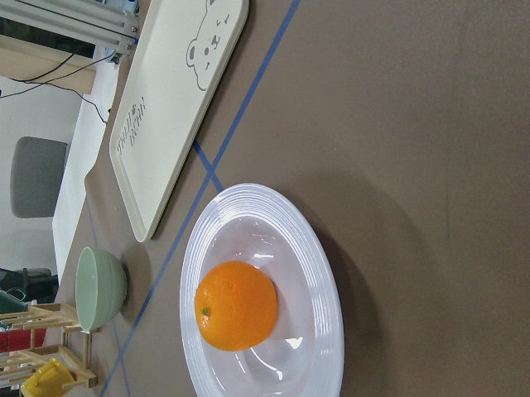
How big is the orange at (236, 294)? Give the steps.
Physical size ≈ 7.2 cm
Opposite edges: (236, 260), (236, 350)
Apparent size = 350 - 260 = 90 px
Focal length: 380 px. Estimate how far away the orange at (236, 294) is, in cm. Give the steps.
Distance from the camera = focal length × physical size / apparent size = 380 × 7.2 / 90 = 30.4 cm
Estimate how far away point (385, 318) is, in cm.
25.2
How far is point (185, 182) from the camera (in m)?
0.490
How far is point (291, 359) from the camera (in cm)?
30.3
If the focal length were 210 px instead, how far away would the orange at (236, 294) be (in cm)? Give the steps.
Distance from the camera = focal length × physical size / apparent size = 210 × 7.2 / 90 = 16.8 cm
